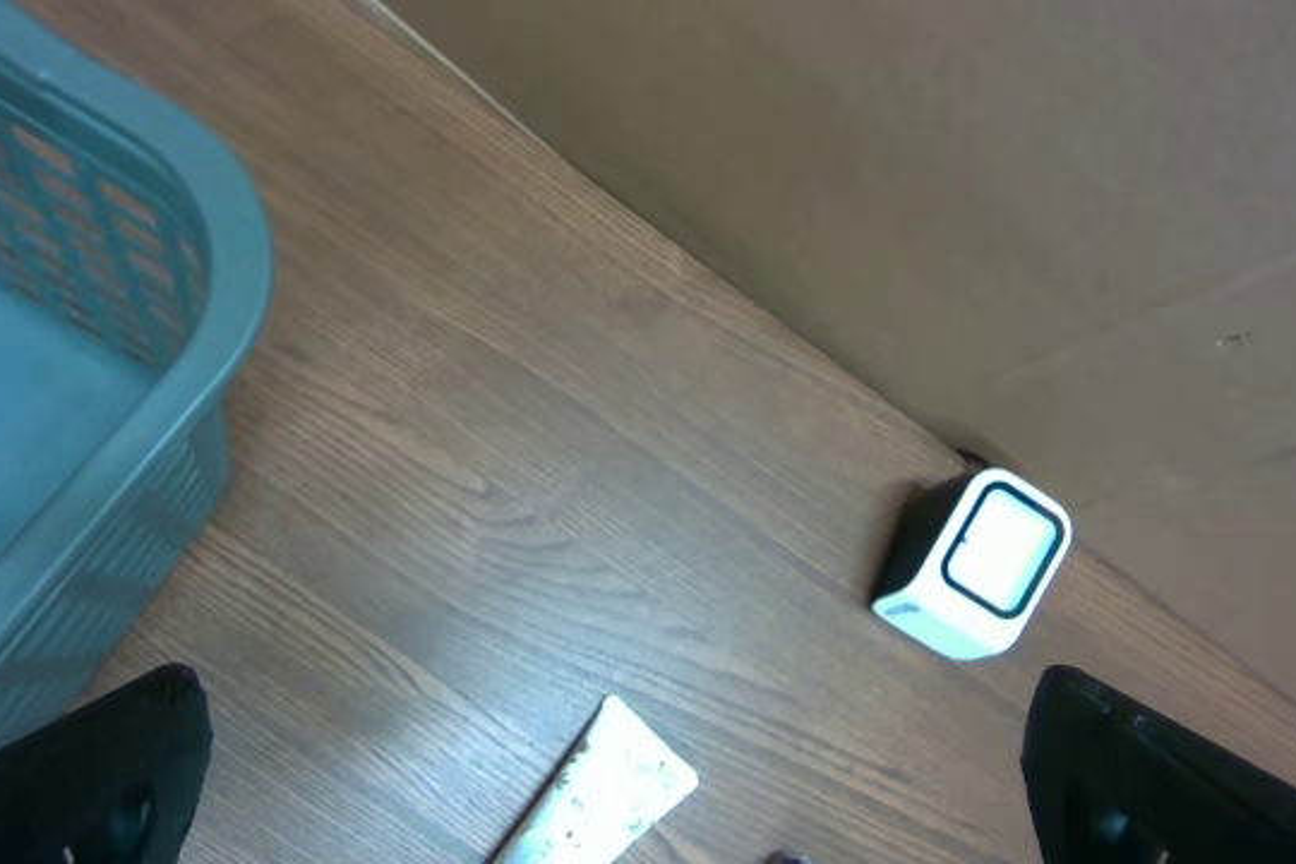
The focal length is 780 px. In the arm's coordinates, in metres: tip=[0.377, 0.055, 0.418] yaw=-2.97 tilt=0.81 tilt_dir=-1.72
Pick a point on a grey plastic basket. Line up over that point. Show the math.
Grey plastic basket: pixel (37, 190)
Where the gripper would land: (384, 683)
Gap right in the picture ≈ -0.168 m
Gap up in the picture ≈ 0.192 m
Picture right, in the arm's axes = (cos(yaw), sin(yaw)) = (cos(-2.97), sin(-2.97)) = (-0.985, -0.171)
Picture up, in the arm's axes = (-sin(yaw), cos(yaw)) = (0.171, -0.985)
Move = gap right × picture right + gap up × picture up = -0.168 × (-0.985, -0.171) + 0.192 × (0.171, -0.985) = (0.198, -0.160) m
Goal = tip + move = (0.377, 0.055) + (0.198, -0.160) = (0.575, -0.105) m
Length of the move = √(0.198² + (-0.160)²) = 0.255 m
Lined up before the move (within 0.02 m)? 0.255 ≥ 0.02, so no
